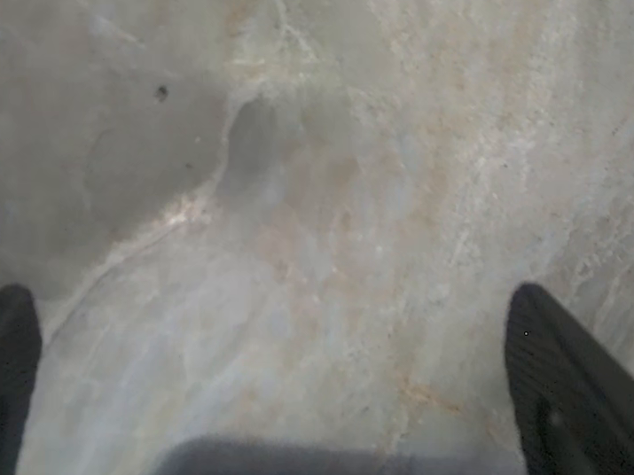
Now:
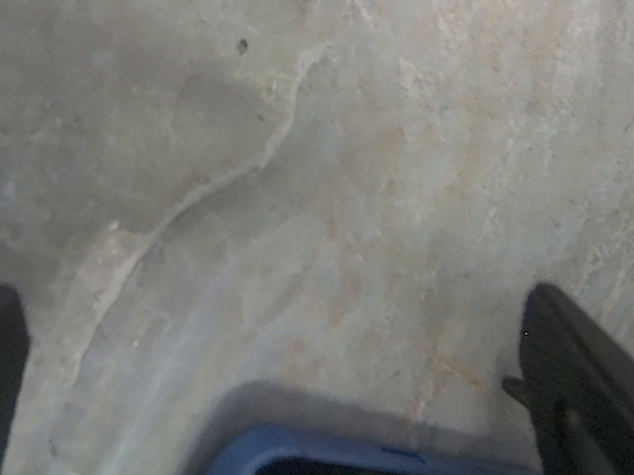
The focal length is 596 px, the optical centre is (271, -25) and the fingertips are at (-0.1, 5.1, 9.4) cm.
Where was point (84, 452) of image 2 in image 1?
out of view
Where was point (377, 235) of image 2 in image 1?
[332, 272]
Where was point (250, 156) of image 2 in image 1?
[179, 207]
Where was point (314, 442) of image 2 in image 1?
out of view
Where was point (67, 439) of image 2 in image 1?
out of view
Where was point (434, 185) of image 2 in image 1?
[395, 214]
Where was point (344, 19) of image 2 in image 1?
[279, 52]
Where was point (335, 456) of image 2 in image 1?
out of view
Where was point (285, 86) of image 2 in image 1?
[216, 130]
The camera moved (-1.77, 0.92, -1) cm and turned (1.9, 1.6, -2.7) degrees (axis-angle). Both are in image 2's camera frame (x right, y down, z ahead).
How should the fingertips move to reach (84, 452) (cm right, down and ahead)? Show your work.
In image 1: out of view, so can't triangulate
Depth ≈ 10.8 cm
Right of the camera ≈ -3.4 cm
Down from the camera ≈ 8.1 cm
From the fingertips = (right, down, depth) − fingertips = (-3.4, 8.1, 10.8) − (-0.1, 5.1, 9.4) = (-3.3, 3.0, 1.4) cm
Between the fingers? no
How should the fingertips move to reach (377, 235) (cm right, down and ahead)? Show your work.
In image 1: (332, 272)
Lens distortion: small
Corrected for the turn = (332, 272) rotated by (-1.9, -1.6, 2.7) degrees = (301, 299)
Disparity in x = 301 − 377 = -76 px
Pixels from centre = 301 − 271 = 30 px
Depth = (focal length × move right − pixels from centre × move ahead) ÷ disparity = (596 × (-1.77) − 30 × (-1)) ÷ (-76) = (-1054.92 − (-30)) ÷ (-76) = -1024.92 ÷ (-76) = 13.5 cm
Right of the camera ≈ 2.4 cm
Down from the camera ≈ 5.5 cm
From the fingertips = (right, down, depth) − fingertips = (2.4, 5.5, 13.5) − (-0.1, 5.1, 9.4) = (2.5, 0.4, 4.1) cm
Between the fingers? no
